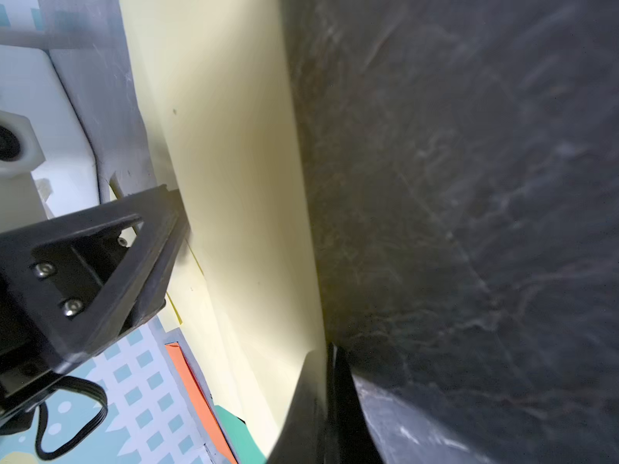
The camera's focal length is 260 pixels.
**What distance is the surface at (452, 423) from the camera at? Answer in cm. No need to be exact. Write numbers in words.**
seven centimetres

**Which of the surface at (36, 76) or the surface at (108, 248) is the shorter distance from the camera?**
the surface at (108, 248)

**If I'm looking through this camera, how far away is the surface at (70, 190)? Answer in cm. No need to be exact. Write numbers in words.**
thirty-seven centimetres

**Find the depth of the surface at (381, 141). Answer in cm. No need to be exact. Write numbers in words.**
six centimetres

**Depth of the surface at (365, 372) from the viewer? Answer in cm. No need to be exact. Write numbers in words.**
nine centimetres

